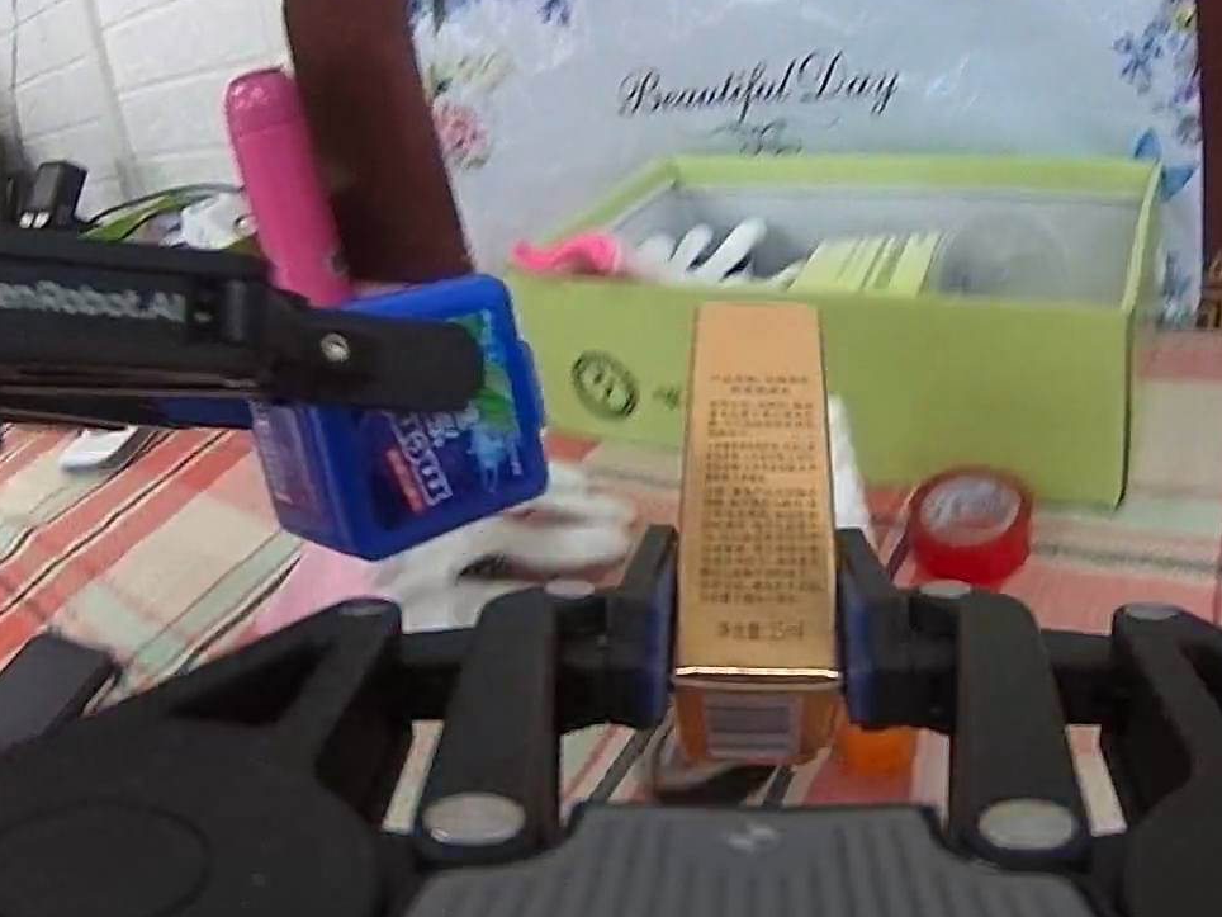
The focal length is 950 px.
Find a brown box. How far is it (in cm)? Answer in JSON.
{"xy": [757, 559], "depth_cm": 12.6}
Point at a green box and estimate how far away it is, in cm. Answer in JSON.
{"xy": [1024, 382], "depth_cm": 32.8}
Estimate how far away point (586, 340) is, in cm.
41.9
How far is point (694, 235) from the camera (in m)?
0.53
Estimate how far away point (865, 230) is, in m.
0.51
